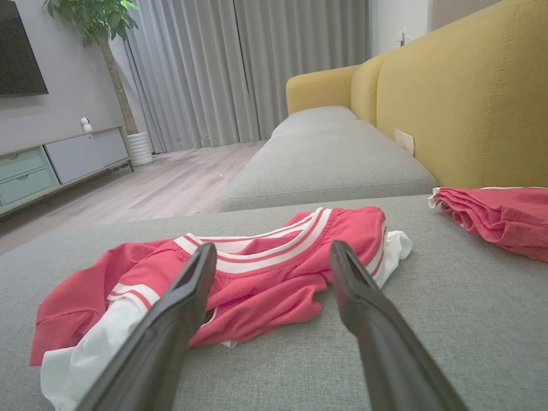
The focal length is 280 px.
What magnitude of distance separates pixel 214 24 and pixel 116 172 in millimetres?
2148

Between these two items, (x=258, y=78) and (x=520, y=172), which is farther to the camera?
(x=258, y=78)

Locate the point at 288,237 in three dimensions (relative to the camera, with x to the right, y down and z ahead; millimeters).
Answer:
(14, 32, 277)

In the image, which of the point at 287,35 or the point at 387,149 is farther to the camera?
the point at 287,35

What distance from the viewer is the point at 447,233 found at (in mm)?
333

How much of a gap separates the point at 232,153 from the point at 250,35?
4.908 ft

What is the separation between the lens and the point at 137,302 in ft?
0.650

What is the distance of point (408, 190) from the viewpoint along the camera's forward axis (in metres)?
0.658

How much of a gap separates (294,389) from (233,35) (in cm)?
406.6

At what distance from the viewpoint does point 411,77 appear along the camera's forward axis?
0.951 m

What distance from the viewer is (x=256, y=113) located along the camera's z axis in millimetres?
3894

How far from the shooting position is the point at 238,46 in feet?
11.828

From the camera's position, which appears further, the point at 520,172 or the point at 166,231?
the point at 520,172

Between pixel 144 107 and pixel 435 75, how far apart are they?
410.6cm

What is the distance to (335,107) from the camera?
2.594 meters

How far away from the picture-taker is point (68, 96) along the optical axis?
283.1cm

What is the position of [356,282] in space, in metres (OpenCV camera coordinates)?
(0.025, 0.023, 0.084)

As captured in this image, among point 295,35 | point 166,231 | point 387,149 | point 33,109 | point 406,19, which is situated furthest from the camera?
point 295,35

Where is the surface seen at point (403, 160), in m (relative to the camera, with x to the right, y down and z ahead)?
(0.342, -0.117, 0.756)

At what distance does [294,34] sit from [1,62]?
9.435ft

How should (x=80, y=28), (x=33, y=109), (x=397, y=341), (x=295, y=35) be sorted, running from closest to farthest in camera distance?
(x=397, y=341)
(x=33, y=109)
(x=80, y=28)
(x=295, y=35)

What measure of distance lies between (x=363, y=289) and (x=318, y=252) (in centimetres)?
18.1

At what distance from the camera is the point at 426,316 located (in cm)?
22.4
